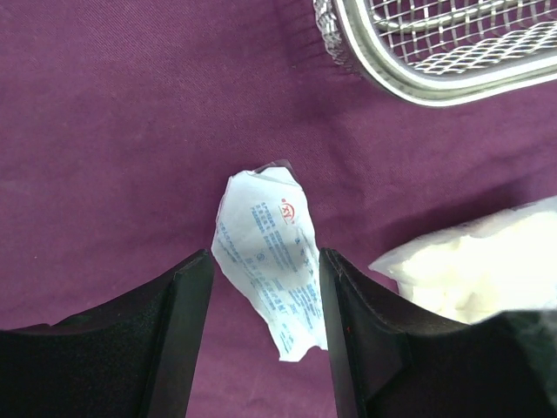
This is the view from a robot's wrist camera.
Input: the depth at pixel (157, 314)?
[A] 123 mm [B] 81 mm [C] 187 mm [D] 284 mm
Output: [B] 81 mm
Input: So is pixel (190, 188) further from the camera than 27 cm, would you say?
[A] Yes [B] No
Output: [B] No
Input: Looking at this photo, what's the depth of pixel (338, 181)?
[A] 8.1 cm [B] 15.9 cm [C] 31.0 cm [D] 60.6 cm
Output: [B] 15.9 cm
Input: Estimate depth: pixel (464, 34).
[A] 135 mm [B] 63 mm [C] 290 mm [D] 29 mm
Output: [A] 135 mm
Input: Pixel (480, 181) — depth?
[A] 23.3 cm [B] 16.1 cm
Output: [B] 16.1 cm
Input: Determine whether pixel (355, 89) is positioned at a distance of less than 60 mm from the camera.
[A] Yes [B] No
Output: [B] No
